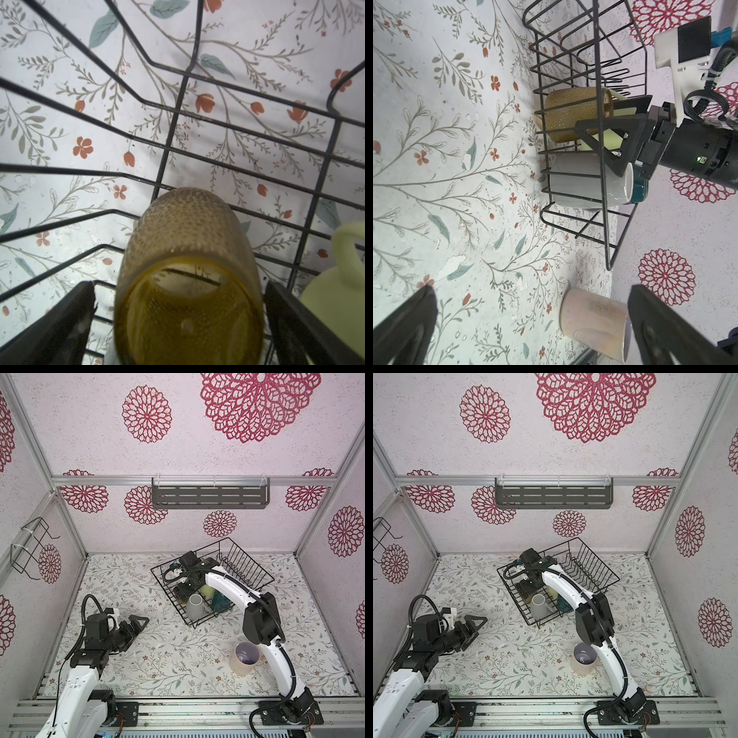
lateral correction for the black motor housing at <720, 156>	right
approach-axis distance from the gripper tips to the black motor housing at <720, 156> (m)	0.140
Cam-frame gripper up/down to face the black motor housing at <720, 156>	up
